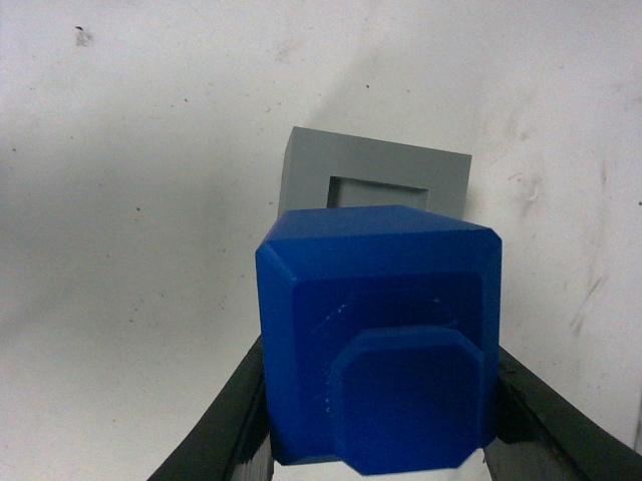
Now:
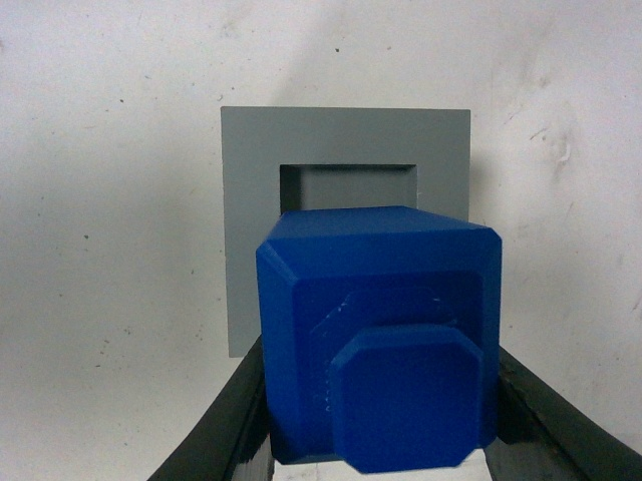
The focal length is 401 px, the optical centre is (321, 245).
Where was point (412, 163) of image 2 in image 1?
[425, 188]
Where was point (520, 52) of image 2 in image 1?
[508, 110]
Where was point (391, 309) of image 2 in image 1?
moved
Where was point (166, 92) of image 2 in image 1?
[224, 98]
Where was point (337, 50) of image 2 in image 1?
[367, 86]
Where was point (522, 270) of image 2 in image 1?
hidden
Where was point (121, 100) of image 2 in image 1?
[186, 100]
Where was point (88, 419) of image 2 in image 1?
[116, 366]
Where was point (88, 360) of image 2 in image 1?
[124, 315]
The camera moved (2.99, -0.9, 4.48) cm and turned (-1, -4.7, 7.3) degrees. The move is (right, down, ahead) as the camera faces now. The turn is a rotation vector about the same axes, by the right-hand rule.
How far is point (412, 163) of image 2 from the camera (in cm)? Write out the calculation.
Match in image 1: (425, 188)
Lens distortion: small
With the camera's turn undone = (425, 188) rotated by (1, 4.7, -7.3) degrees = (452, 164)
Parallax in x = 452 - 412 = 40 px
Pixels from centre = 452 - 321 = 131 px
Depth = (focal length × move right - pixels from centre × move ahead) / parallax = (401 × 2.99 - 131 × 4.48) / 40 = (1198.99 - 586.88) / 40 = 612.11 / 40 = 15.3 cm
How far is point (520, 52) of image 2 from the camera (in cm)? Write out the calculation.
Match in image 1: (508, 110)
Lens distortion: small
With the camera's turn undone = (508, 110) rotated by (1, 4.7, -7.3) degrees = (531, 70)
Parallax in y = 70 - 52 = 18 px
Pixels from centre = 70 - 245 = -175 px
Depth = (focal length × move down - pixels from centre × move ahead) / parallax = (401 × (-0.9) - (-175) × 4.48) / 18 = (-360.9 - (-784)) / 18 = 423.1 / 18 = 23.5 cm
